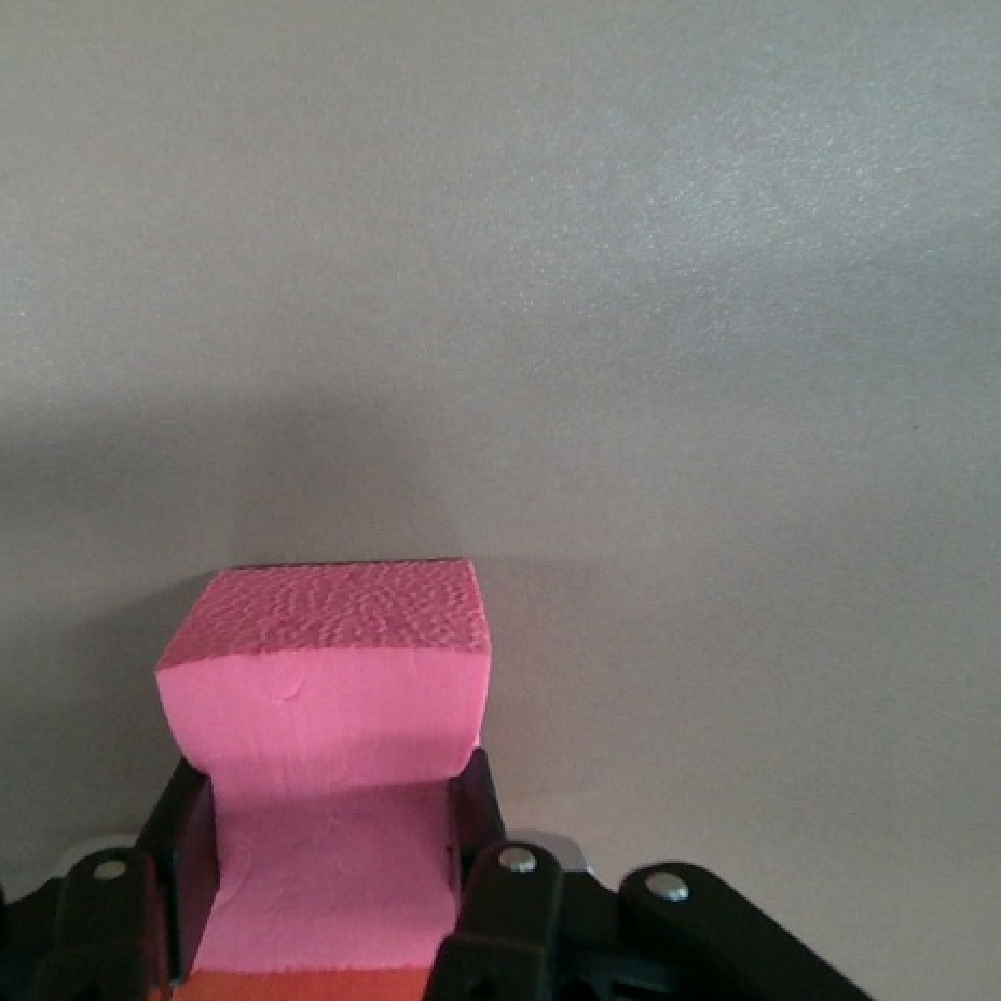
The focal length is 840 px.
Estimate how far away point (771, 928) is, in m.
0.099
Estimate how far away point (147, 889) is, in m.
0.111
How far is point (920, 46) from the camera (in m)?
0.177
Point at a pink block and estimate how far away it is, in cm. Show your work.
Position in the image: (320, 687)
Edge pixels: (201, 768), (464, 763)
Size in the image = √((464 - 201)² + (768 - 763)²) = 263 px
Real size ≈ 4.5 cm
Depth = focal length × real size / size in the image = 840 × 4.5 / 263 = 14.4 cm
